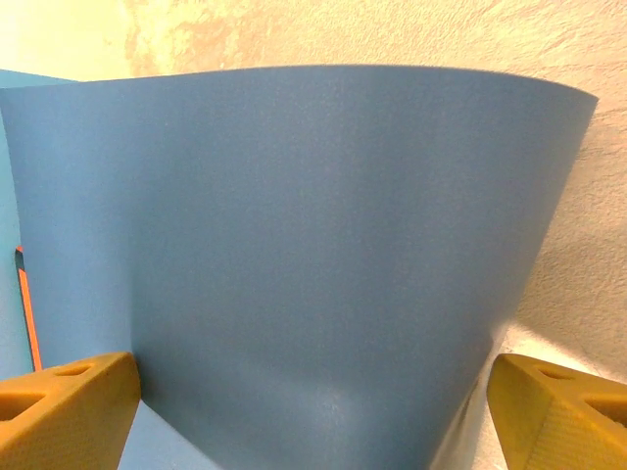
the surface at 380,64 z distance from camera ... 11.5 centimeters.
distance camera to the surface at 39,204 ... 11.1 centimeters.
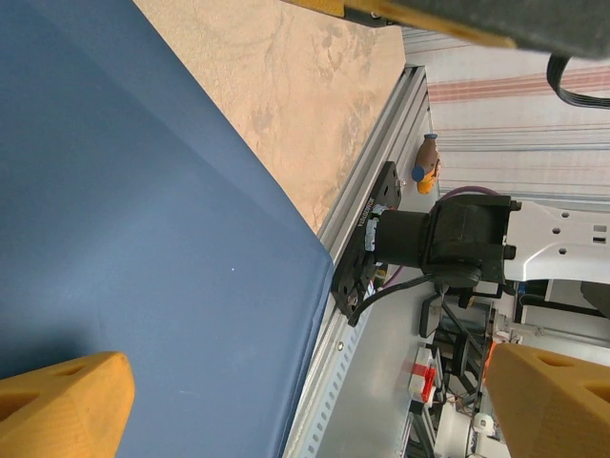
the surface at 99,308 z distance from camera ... 14.6 centimeters.
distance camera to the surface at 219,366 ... 21.8 centimeters.
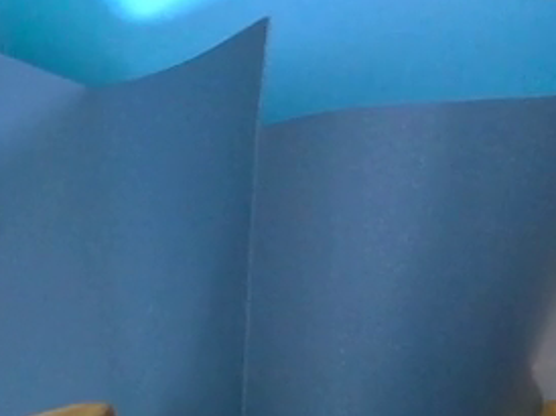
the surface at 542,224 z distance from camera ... 8.1 centimeters.
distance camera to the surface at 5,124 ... 14.4 centimeters.
